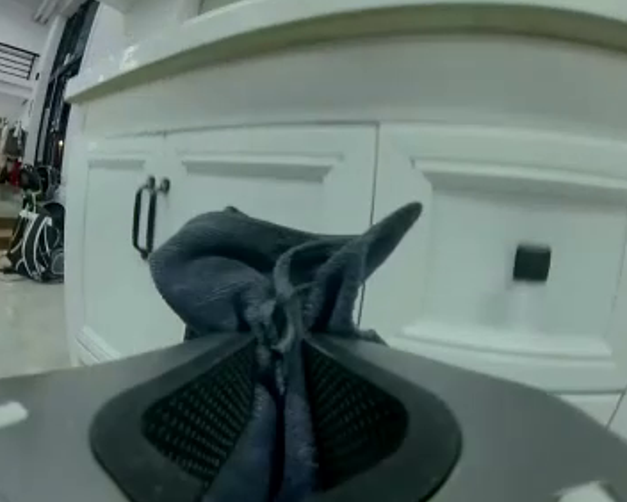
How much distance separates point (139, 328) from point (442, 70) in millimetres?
529

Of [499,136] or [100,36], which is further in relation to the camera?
[100,36]

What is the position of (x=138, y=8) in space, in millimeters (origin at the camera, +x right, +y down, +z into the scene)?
(-1820, -2512, 1732)

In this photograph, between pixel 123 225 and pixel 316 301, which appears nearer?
pixel 316 301

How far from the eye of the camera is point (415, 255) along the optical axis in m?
0.237

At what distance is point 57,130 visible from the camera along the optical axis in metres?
3.127

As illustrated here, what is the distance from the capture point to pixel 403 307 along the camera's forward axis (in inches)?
9.69

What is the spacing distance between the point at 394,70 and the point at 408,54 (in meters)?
0.022

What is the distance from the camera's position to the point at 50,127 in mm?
3268

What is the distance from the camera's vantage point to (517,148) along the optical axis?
0.191 meters

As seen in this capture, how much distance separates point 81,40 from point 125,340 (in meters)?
5.798

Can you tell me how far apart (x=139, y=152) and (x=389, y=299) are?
0.399 metres

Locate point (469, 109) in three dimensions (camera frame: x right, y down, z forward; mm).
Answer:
(141, -119, 201)

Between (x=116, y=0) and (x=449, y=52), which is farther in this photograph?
(x=116, y=0)

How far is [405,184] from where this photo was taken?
0.229m

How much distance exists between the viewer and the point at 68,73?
294.8 centimetres

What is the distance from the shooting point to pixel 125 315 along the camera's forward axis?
39.4 cm

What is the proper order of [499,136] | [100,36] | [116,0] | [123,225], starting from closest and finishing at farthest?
[499,136] < [123,225] < [116,0] < [100,36]

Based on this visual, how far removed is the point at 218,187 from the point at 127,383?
0.274 meters

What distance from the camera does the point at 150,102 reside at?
323mm

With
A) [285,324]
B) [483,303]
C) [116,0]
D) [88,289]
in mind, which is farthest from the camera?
[116,0]

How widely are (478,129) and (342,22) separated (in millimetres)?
160

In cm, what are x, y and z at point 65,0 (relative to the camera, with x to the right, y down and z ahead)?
(-487.3, -477.3, 247.9)
